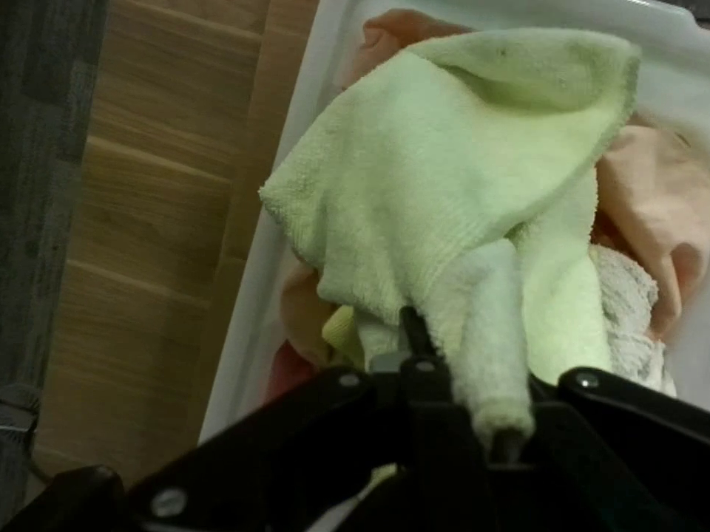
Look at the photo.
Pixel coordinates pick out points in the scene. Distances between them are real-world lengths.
Going straight from point (x=150, y=224) to point (x=4, y=182) covers 1.072 m.
The camera sees point (x=276, y=53) at a depth of 0.372 m.
From the lens, point (x=86, y=253) is about 0.689 m away.
